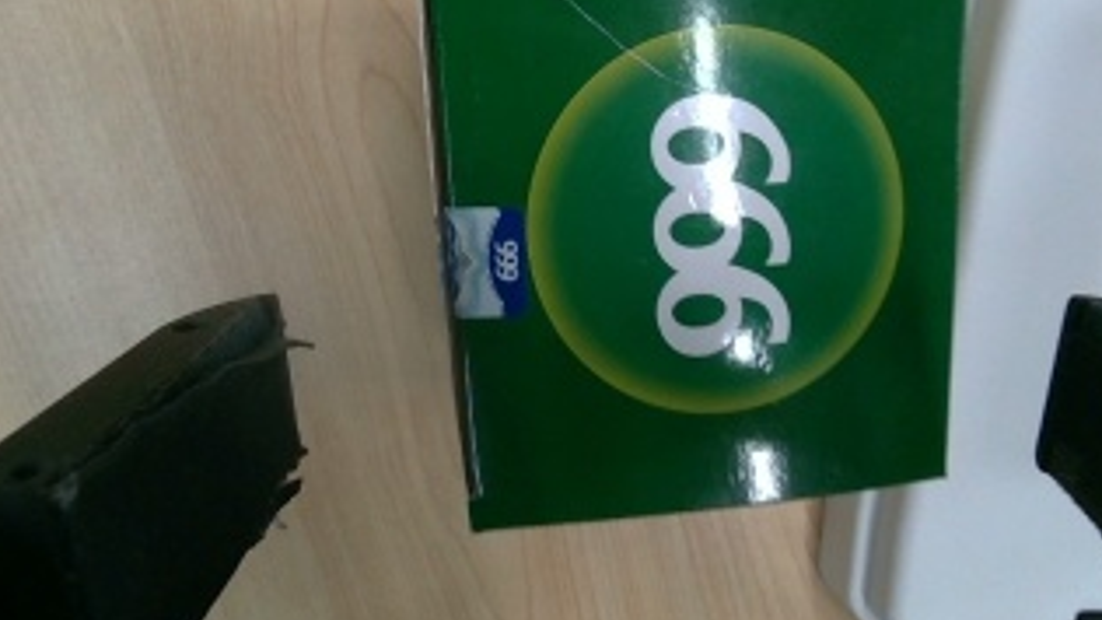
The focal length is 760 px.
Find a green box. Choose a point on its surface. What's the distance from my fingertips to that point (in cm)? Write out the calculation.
Where the fingertips would meet: pixel (663, 320), depth: about 11.2 cm
Green box: pixel (694, 57), depth: about 10.0 cm
Ahead = object depth - fingertip depth = 10.0 - 11.2 = -1.2 cm
Right of the fingertips: about 0.3 cm
Down from the fingertips: about -3.5 cm
Straight-line distance = sqrt(ahead^2 + right^2 + down^2) = sqrt((-1.2)^2 + 0.3^2 + (-3.5)^2) = 3.7 cm
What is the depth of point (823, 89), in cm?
10.4
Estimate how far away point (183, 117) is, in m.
0.164
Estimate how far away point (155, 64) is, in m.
0.162
